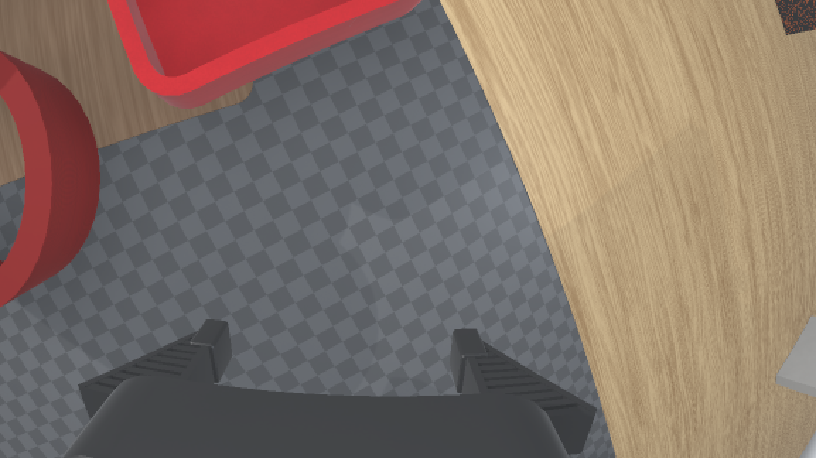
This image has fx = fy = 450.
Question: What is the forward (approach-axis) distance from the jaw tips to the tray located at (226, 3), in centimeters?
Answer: around 4.8 cm

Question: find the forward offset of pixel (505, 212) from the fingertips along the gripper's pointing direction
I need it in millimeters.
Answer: around 71 mm

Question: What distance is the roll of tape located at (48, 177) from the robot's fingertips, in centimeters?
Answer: around 11.1 cm

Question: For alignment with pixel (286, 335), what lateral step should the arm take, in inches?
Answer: 1.0 in to the left

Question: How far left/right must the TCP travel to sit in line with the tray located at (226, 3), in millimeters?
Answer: 49 mm to the left

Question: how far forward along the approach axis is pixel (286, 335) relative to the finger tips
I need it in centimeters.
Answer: around 3.5 cm

